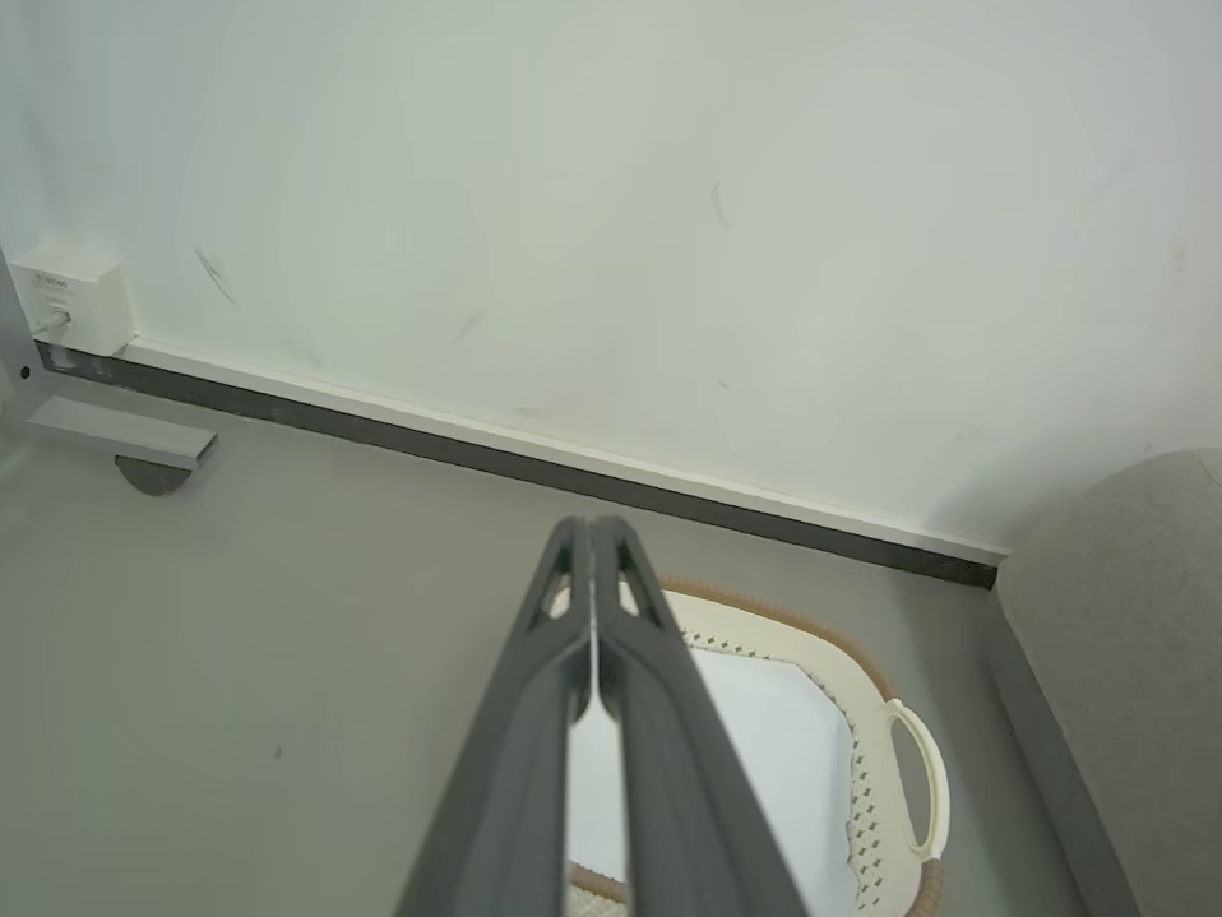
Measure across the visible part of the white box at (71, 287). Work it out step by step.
Real size ≈ 10.3 cm
Opposite edges: (62, 249), (87, 350)
Size in pixels = √((87 − 62)² + (350 − 249)²) = 104 px
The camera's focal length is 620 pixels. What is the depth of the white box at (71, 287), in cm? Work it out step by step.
Distance from the camera = focal length × real size / size in pixels = 620 × 10.3 / 104 = 61.4 cm
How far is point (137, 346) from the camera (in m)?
0.690
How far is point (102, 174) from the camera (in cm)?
58.2
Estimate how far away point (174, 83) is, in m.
0.527
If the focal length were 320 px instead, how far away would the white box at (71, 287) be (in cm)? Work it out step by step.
Distance from the camera = focal length × real size / size in pixels = 320 × 10.3 / 104 = 31.7 cm
